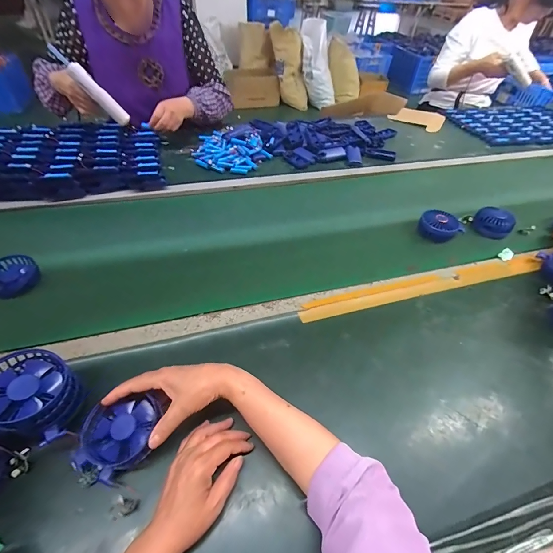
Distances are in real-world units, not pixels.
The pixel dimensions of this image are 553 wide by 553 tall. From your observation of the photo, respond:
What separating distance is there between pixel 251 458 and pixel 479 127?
130.6 centimetres

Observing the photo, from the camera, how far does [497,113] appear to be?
1.209 meters

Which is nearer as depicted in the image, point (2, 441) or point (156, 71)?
point (2, 441)

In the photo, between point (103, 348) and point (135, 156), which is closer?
point (103, 348)

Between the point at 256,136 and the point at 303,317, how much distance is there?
2.223 feet

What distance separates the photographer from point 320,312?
569mm

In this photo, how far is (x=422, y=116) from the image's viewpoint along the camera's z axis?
117.6 centimetres

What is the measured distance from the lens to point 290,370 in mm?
509

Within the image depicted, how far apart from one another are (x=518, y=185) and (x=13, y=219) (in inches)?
55.46

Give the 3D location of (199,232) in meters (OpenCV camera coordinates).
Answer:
(-0.169, -0.098, 0.673)

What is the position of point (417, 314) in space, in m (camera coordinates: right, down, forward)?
(0.268, 0.071, 0.577)

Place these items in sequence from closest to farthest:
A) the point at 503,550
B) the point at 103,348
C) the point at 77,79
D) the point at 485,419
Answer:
1. the point at 503,550
2. the point at 485,419
3. the point at 103,348
4. the point at 77,79

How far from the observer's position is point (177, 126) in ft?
3.022

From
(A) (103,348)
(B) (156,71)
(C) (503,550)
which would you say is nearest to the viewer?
(C) (503,550)

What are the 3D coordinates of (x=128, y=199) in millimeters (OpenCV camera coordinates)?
(-371, -194, 765)

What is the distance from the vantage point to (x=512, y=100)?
1428 millimetres

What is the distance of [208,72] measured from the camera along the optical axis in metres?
0.994

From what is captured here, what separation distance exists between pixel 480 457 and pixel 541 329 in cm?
29.6

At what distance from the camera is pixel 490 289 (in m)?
0.630

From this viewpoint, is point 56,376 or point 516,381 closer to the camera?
point 56,376

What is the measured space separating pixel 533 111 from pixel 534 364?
1.225 metres

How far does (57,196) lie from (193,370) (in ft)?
2.154

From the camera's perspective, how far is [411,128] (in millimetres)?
1128
